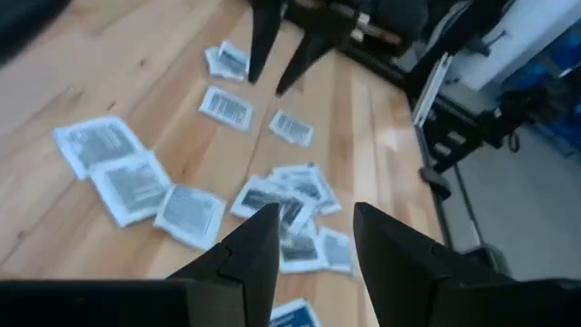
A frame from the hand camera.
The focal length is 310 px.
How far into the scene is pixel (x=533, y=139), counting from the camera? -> Around 404.5 cm.
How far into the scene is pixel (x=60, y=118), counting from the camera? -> Around 25.2 cm.
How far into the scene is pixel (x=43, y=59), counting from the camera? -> Around 27.9 cm.
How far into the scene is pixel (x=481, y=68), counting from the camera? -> Around 370.3 cm.
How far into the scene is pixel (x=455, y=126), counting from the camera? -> Around 69.9 cm.
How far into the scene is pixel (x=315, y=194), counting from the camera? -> Around 32.6 cm.
